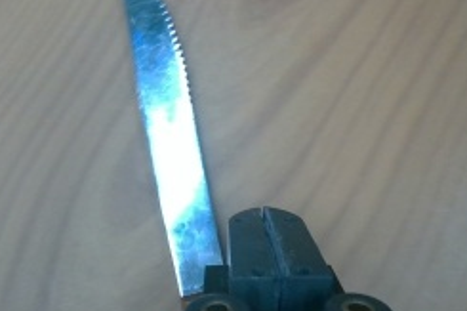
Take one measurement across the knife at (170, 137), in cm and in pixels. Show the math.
Actual size: about 1.3 cm
Edges: (150, 142), (195, 133)
Apparent size = sqrt((195 - 150)^2 + (142 - 133)^2) = 46 px
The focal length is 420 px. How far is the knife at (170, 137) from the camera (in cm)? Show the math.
Depth = focal length * actual size / apparent size = 420 * 1.3 / 46 = 11.9 cm
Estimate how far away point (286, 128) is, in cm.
12.4
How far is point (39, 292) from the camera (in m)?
0.116
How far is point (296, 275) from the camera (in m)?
0.076
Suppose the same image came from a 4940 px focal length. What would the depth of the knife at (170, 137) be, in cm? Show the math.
Depth = focal length * actual size / apparent size = 4940 * 1.3 / 46 = 139.6 cm
